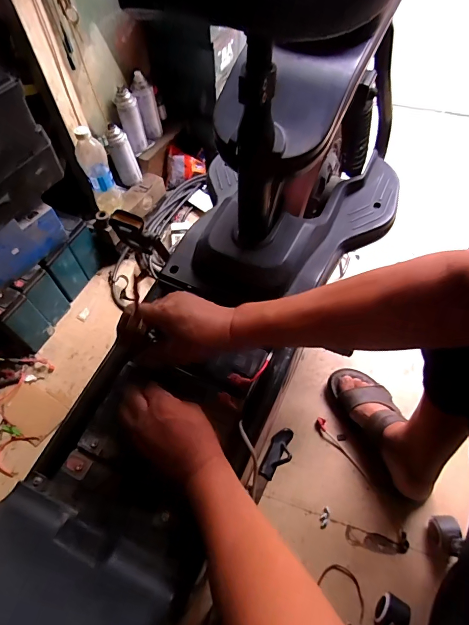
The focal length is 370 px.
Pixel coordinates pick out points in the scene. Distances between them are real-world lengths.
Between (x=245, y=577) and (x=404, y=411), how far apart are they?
2.173 feet

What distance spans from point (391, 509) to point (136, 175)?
1.02m

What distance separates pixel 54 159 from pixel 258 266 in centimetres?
52.7

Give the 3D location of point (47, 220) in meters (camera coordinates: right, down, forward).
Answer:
(-0.410, -0.202, 0.807)

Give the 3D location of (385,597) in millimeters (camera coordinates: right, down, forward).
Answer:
(255, 483, 623)

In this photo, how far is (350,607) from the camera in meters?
0.63

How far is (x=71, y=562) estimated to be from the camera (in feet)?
1.23

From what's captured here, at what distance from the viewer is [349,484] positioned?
74.0 centimetres

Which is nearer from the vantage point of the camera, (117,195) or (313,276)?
(313,276)

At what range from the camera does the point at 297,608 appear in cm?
27.1

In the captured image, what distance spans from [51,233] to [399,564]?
0.97m

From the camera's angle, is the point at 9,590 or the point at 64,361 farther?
the point at 64,361

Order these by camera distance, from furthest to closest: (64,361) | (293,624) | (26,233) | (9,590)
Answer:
(64,361), (26,233), (9,590), (293,624)

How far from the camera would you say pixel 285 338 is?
0.42 meters

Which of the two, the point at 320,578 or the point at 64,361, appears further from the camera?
the point at 64,361

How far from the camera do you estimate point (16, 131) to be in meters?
0.69

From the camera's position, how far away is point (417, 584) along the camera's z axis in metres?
0.65

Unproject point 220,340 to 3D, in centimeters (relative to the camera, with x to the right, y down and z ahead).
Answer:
(-1.7, 3.4, 43.8)

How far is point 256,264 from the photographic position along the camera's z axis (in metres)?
0.55

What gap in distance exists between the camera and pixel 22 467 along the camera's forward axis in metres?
0.77

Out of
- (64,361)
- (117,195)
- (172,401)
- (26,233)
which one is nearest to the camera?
(172,401)

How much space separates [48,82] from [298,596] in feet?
3.09

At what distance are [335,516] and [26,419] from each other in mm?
688
